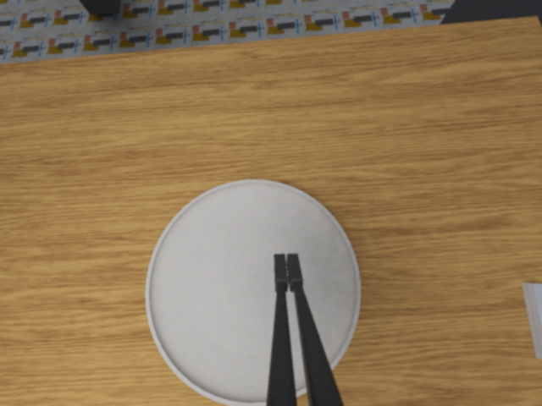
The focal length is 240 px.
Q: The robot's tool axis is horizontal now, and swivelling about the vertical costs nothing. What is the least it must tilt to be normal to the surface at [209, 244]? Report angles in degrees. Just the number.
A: 90
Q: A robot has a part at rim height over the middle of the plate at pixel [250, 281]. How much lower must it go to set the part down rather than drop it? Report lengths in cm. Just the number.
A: 1.9
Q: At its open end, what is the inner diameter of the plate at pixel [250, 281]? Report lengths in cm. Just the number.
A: 23.8
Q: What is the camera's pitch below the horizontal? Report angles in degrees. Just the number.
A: 76
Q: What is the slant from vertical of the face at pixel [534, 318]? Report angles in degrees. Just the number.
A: 0
